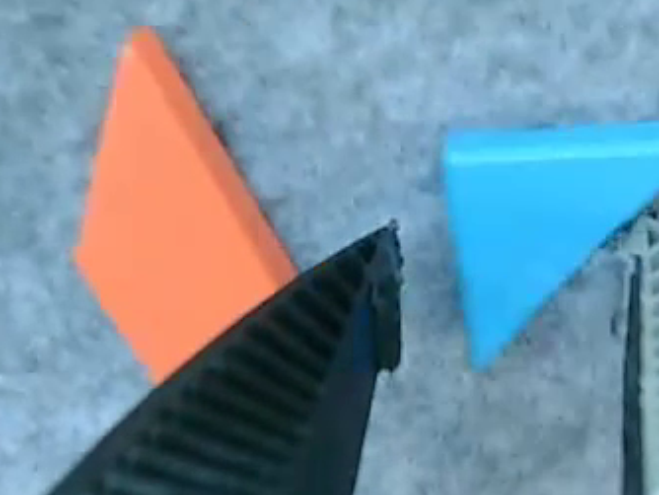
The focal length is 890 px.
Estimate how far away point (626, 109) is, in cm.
11.8
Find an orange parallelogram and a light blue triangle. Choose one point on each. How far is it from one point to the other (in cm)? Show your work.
Orange parallelogram: pixel (174, 219), depth ≈ 12.0 cm
Light blue triangle: pixel (557, 202), depth ≈ 11.5 cm
Offset across the image ≈ 5.1 cm
Depth offset = 12.0 - 11.5 = 0.5 cm
Straight-line distance = √(offset across the image² + depth offset²) = √(5.1² + 0.5²) = 5.1 cm
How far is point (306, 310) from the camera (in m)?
0.107
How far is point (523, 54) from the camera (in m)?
0.117
